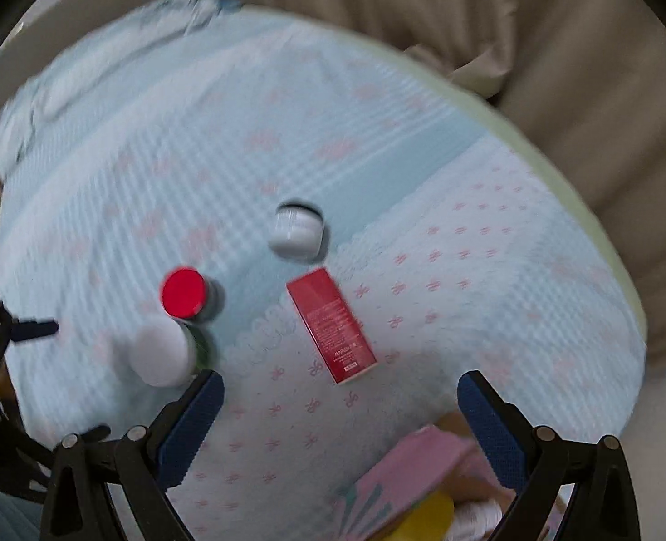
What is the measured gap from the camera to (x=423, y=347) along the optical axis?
0.870ft

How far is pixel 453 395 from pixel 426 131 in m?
0.362

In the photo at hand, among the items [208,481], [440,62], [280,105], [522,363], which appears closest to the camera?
[208,481]

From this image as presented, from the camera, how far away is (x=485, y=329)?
0.273 m

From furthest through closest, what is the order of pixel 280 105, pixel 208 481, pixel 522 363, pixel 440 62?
pixel 440 62 → pixel 280 105 → pixel 522 363 → pixel 208 481

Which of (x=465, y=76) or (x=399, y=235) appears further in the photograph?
(x=465, y=76)

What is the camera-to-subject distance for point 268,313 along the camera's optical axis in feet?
0.882

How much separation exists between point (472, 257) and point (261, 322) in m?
0.248

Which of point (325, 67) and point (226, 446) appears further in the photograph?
point (325, 67)

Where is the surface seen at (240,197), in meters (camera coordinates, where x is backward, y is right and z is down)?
(-0.312, -0.110, -0.087)

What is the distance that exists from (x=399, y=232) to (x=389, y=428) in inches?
8.26

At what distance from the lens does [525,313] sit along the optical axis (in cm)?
28.0

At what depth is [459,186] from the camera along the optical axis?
338 millimetres

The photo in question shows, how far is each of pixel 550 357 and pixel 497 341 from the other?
9.4cm

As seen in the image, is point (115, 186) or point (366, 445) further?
point (115, 186)

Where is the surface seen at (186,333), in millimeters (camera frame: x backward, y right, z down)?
(-231, -137, 57)

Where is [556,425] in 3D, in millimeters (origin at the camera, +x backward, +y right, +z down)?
(-229, 288, 194)

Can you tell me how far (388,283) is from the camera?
0.287 m

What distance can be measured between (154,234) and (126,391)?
186mm

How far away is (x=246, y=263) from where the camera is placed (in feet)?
0.938

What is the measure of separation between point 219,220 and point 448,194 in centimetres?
28.4

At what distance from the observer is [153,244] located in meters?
0.284

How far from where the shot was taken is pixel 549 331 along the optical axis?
27.4 centimetres
